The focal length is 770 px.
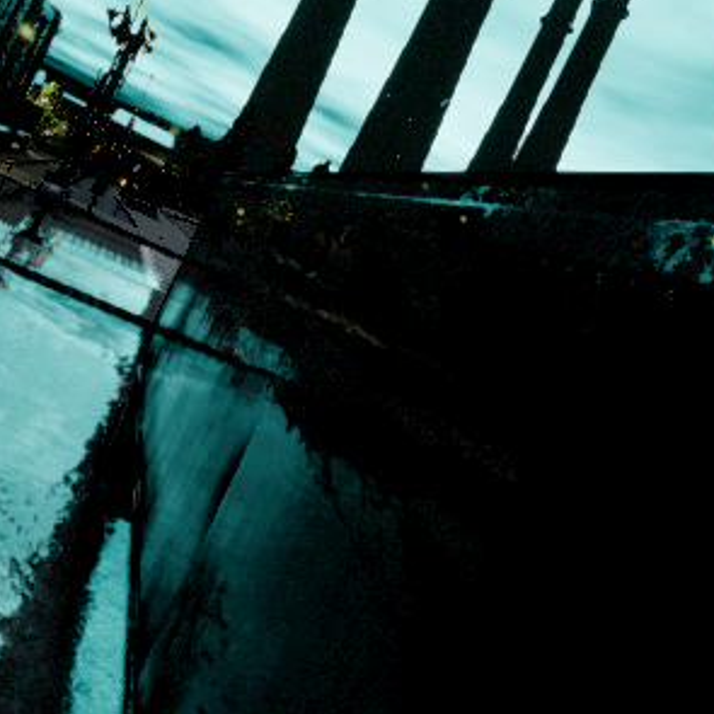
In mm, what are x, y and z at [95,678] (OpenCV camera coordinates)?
(-1983, 2353, 5980)

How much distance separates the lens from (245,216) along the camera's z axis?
23.1ft

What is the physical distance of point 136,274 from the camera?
25.9 m

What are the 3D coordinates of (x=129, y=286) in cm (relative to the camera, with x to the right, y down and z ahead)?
(-638, -200, 2086)

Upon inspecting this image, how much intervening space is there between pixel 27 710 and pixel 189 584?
2469 millimetres

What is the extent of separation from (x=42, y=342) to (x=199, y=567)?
10.8m

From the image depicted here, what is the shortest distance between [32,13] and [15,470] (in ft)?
257

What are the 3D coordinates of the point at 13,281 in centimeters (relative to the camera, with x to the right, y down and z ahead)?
(-736, -162, 1576)

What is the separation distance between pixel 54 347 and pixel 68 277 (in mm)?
5030

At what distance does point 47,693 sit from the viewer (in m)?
5.57

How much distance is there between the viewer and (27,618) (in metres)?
6.20

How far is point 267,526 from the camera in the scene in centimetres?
309

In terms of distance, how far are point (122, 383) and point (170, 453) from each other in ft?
27.7

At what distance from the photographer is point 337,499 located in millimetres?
2583

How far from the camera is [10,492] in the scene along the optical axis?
7894 mm

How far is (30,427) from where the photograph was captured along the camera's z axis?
382 inches

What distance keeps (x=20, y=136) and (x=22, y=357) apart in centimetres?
4961

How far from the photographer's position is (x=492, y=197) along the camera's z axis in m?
2.50
